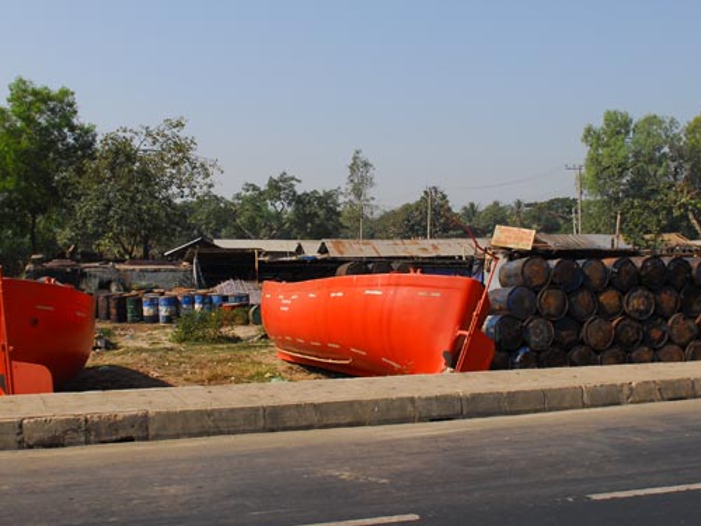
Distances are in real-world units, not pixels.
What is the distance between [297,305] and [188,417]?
6.29m

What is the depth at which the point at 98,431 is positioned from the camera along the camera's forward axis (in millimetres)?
8392

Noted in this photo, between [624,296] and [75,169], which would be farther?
[75,169]

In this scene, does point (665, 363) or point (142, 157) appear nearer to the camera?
point (665, 363)

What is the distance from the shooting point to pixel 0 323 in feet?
35.3

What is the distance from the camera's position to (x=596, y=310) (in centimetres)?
1379

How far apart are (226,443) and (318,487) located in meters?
2.00

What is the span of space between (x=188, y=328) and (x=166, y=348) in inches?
71.8

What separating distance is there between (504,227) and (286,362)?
15.4ft

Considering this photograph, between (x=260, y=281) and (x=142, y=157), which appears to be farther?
(x=142, y=157)

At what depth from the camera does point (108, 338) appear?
19643 millimetres

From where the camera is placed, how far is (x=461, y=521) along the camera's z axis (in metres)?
5.63

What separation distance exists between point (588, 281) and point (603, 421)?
181 inches

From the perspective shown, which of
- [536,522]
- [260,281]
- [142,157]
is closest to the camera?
[536,522]

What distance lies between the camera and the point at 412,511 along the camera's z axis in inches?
231

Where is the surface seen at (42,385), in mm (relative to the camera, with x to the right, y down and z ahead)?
(-3545, 1404, 10580)

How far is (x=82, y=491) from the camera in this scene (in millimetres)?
6499

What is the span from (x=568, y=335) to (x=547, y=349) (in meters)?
0.40

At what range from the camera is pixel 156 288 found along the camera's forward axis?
101ft

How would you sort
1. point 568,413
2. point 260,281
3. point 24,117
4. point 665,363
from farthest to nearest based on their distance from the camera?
1. point 24,117
2. point 260,281
3. point 665,363
4. point 568,413

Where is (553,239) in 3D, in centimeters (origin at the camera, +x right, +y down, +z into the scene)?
(912, -108, 4097)

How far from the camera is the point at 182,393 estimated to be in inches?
390

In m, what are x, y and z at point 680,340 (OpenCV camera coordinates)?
(5.20, 1.21, 14.35)
